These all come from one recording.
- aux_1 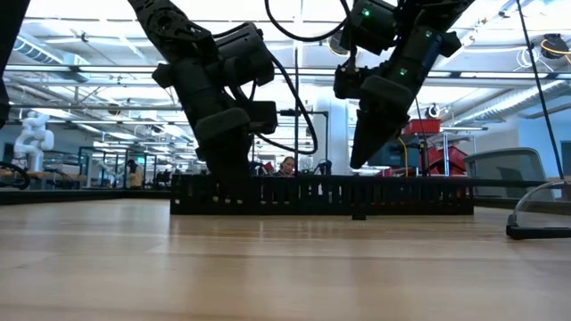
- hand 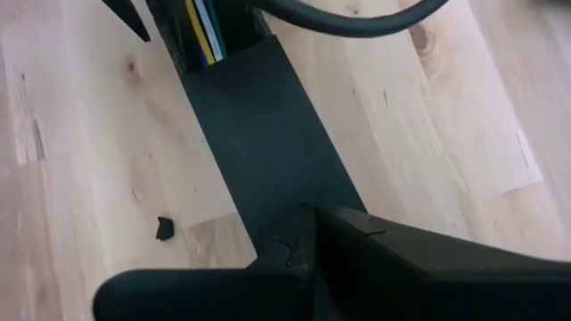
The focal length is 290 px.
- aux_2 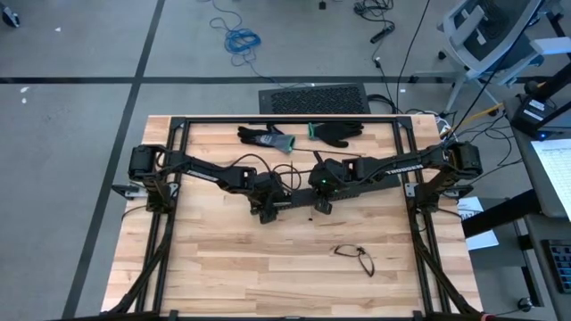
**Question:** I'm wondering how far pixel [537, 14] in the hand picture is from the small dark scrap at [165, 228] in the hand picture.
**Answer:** 26.9 cm

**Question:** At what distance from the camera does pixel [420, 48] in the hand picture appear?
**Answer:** 18.5 cm

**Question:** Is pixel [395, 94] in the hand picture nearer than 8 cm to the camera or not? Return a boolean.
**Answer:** false

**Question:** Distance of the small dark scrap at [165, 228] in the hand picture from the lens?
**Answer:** 16.9 cm

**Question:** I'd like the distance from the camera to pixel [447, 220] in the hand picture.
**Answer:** 16.8 cm

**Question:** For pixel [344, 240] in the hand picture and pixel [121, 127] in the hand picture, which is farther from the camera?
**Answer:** pixel [121, 127] in the hand picture

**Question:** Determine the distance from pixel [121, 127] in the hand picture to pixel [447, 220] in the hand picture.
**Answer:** 20.9 cm

